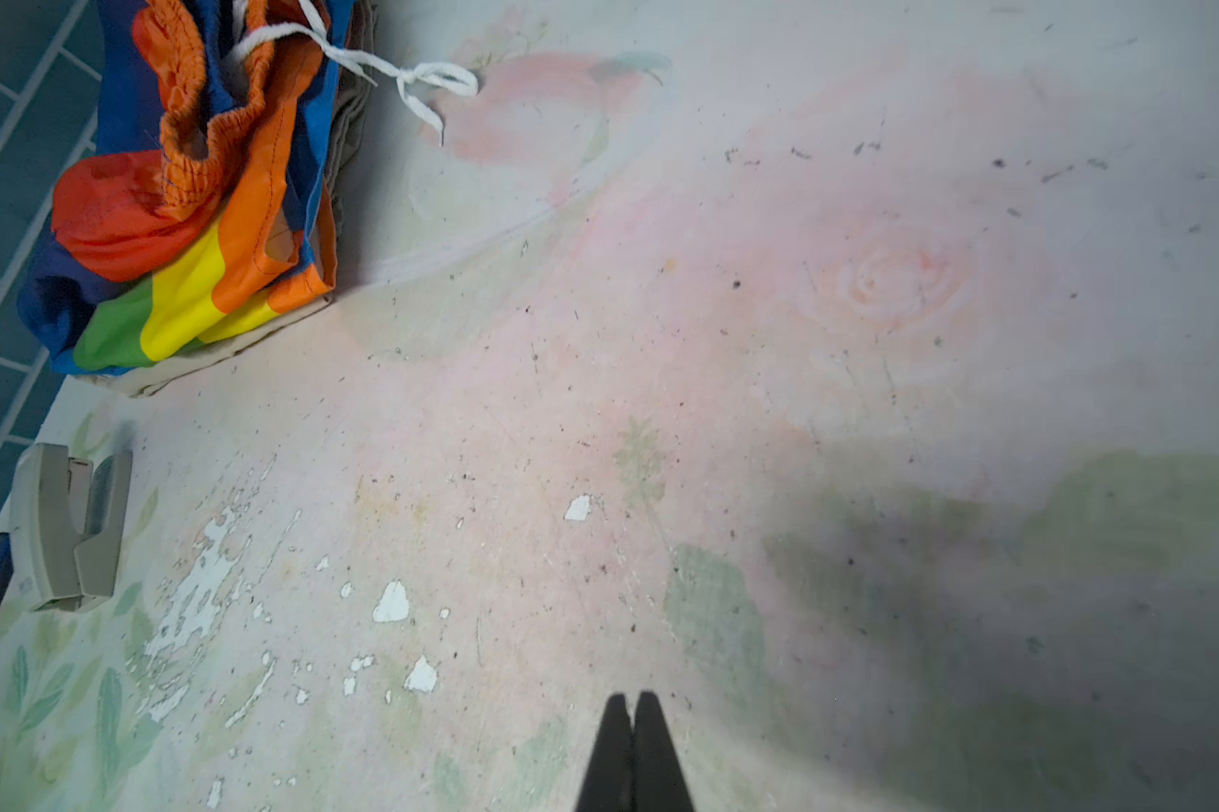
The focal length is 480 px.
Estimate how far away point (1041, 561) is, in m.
0.13
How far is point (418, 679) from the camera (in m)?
0.20
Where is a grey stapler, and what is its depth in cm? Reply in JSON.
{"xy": [65, 502], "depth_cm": 30.8}
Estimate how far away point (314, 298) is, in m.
0.31
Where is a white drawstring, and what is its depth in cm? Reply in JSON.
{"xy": [443, 75], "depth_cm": 32.4}
